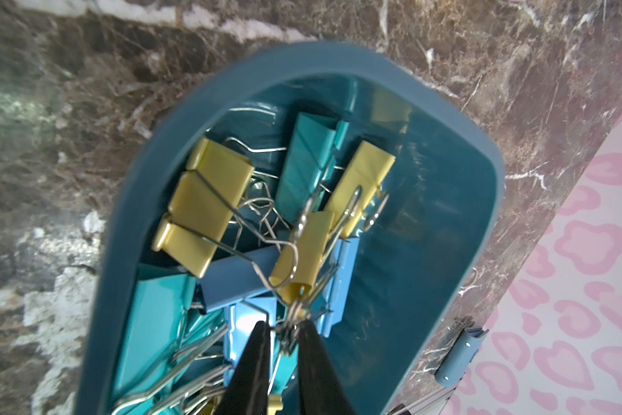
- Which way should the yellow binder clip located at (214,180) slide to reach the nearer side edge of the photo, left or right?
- left
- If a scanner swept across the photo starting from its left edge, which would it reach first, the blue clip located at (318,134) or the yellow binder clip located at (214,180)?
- the yellow binder clip
